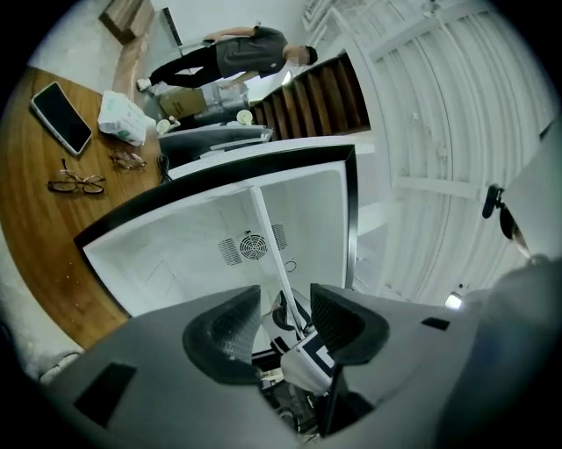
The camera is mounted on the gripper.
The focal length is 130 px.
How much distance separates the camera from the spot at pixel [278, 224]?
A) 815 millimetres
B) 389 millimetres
B)
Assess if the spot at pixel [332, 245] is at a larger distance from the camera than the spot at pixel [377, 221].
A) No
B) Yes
A)
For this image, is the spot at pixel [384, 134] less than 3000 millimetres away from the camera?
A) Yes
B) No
A)
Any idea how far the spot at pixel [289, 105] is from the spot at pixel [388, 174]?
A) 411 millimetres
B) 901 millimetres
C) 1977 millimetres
C)
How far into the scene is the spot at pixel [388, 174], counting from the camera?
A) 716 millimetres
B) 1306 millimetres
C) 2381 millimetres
B)
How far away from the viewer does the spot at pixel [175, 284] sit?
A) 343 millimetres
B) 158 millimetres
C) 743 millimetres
A)
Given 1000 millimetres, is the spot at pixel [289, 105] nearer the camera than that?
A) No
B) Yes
A)
